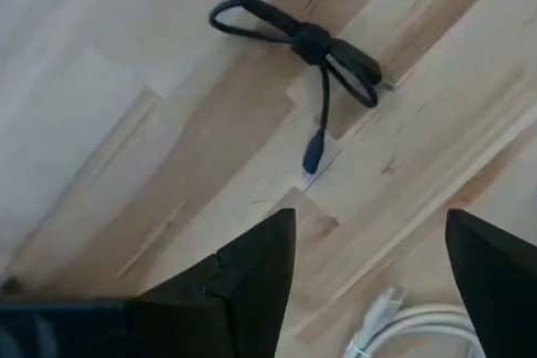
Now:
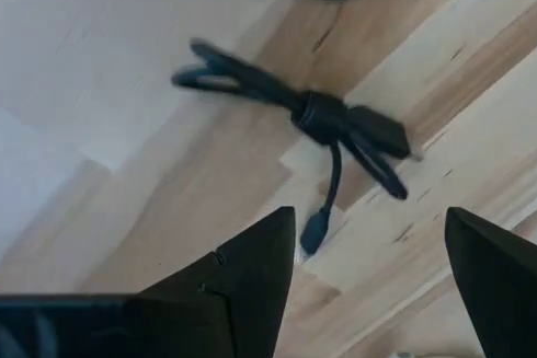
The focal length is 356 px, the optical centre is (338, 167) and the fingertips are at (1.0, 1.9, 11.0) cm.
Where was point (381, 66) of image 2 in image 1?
[360, 15]
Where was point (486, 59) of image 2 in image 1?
[439, 10]
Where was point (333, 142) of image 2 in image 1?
[324, 66]
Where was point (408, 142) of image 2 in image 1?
[381, 73]
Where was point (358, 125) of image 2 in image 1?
[339, 47]
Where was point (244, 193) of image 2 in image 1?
[258, 120]
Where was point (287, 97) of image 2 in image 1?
[289, 22]
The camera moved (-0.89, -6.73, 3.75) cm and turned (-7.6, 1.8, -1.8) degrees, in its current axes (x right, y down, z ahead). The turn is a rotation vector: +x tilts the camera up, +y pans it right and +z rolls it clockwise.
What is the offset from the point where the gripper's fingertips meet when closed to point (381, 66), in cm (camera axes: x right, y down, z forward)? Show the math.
In image 1: (360, 15)
Lens distortion: small
Corrected for the turn = (360, 15) rotated by (7.6, -1.8, 1.8) degrees = (356, -44)
Shift in y = -44 - 66 = -110 px
Pixels from centre = -44 - 167 = -211 px
Depth = (focal length * move down - pixels from centre * move ahead) / shift = (356 * (-6.73) - (-211) * 3.75) / (-110) = (-2395.88 - (-791.25)) / (-110) = -1604.63 / (-110) = 14.6 cm
Right of the camera = (x - centre x) * depth / focal length = (381 - 338) * 14.6 / 356 = 1.8 cm
Down from the camera = (y - centre y) * depth / focal length = (66 - 167) * 14.6 / 356 = -4.1 cm
From the fingertips = (right, down, depth) - fingertips = (1.8, -4.1, 14.6) - (1.0, 1.9, 11.0) = (0.8, -6.0, 3.6) cm
Between the fingers? no
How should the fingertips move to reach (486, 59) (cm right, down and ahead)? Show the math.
In image 1: (439, 10)
Lens distortion: small
Corrected for the turn = (439, 10) rotated by (7.6, -1.8, 1.8) degrees = (440, -45)
Shift in y = -45 - 59 = -104 px
Pixels from centre = -45 - 167 = -212 px
Depth = (focal length * move down - pixels from centre * move ahead) / shift = (356 * (-6.73) - (-212) * 3.75) / (-104) = (-2395.88 - (-795)) / (-104) = -1600.88 / (-104) = 15.4 cm
Right of the camera = (x - centre x) * depth / focal length = (486 - 338) * 15.4 / 356 = 6.4 cm
Down from the camera = (y - centre y) * depth / focal length = (59 - 167) * 15.4 / 356 = -4.7 cm
From the fingertips = (right, down, depth) - fingertips = (6.4, -4.7, 15.4) - (1.0, 1.9, 11.0) = (5.4, -6.6, 4.4) cm
Between the fingers? no
